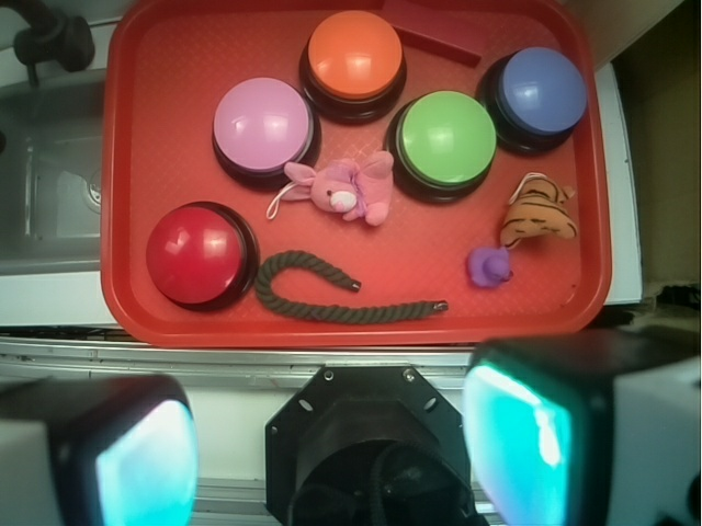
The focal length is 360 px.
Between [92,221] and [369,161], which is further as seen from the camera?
[92,221]

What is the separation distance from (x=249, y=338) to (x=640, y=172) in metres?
0.36

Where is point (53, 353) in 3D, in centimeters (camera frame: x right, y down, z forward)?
(-23.7, 7.2, 28.9)

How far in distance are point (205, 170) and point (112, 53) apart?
129 millimetres

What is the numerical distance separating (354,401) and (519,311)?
0.15 m

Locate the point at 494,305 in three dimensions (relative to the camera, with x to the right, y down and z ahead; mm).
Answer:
(131, 30, 291)

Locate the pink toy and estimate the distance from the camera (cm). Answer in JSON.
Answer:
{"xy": [348, 187], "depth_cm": 26.2}

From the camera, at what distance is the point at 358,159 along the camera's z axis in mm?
289

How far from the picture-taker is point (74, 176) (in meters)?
0.30

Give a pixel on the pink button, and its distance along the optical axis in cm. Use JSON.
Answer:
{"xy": [263, 123], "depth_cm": 25.7}

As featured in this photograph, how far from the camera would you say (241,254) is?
0.868 feet

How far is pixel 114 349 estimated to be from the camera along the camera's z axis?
28.5 centimetres

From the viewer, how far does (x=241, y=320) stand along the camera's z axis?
292 mm

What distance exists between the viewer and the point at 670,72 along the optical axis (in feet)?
0.86

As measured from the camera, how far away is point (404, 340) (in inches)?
11.07

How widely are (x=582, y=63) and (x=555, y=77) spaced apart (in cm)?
5.4

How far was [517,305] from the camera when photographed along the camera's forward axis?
0.29 metres
